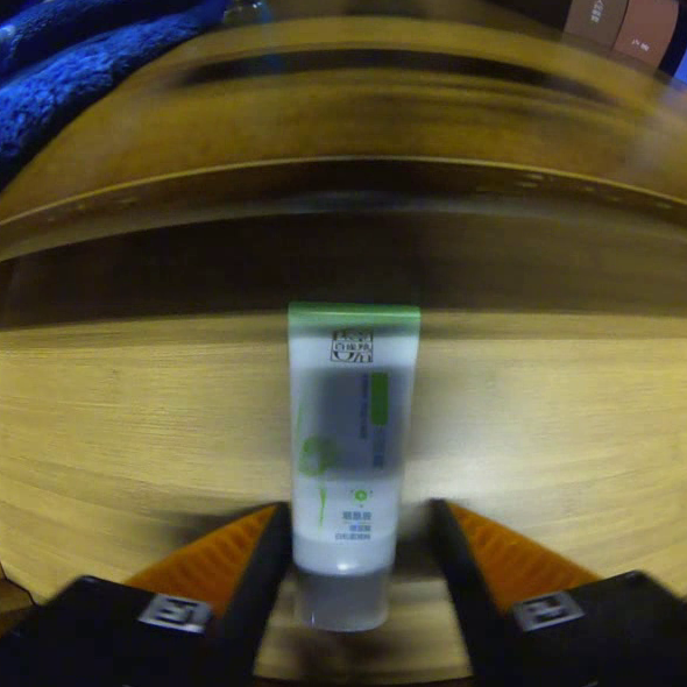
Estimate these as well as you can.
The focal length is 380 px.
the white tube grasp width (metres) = 0.039
